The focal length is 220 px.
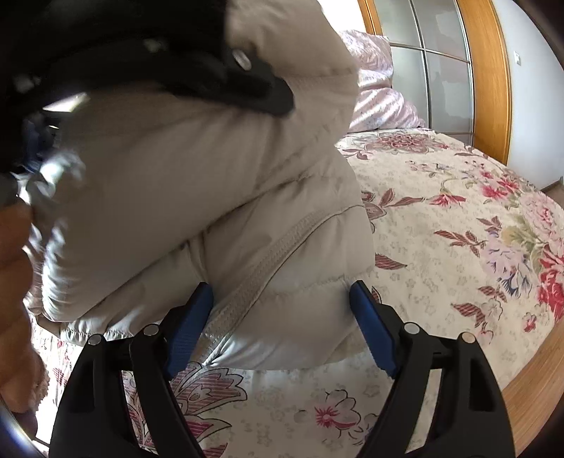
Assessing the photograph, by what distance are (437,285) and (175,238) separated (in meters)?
0.16

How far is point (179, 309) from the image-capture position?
8.3 centimetres

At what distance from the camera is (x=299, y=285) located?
0.10 meters

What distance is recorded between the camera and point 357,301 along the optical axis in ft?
0.32

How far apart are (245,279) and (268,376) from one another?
60 millimetres

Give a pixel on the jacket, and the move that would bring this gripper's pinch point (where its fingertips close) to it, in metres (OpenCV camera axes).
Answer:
(197, 197), offset (-0.032, -0.048, -0.052)

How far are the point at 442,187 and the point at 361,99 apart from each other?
0.32m

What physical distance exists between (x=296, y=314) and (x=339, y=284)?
2.8 cm

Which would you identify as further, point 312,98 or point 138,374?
point 312,98

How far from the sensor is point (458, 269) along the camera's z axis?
12.1cm

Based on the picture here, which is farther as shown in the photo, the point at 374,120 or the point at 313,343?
the point at 374,120

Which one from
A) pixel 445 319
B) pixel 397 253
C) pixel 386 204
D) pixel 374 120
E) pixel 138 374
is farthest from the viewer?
pixel 374 120

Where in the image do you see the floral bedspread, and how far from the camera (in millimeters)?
(458, 226), 153 millimeters

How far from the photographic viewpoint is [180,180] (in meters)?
0.07

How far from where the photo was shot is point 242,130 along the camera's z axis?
0.245 ft

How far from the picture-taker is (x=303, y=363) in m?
0.10

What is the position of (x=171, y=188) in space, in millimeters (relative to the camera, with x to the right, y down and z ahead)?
(-38, -14, 67)

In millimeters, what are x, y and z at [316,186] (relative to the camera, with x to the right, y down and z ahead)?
(19, -23, 114)

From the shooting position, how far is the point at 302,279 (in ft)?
0.34
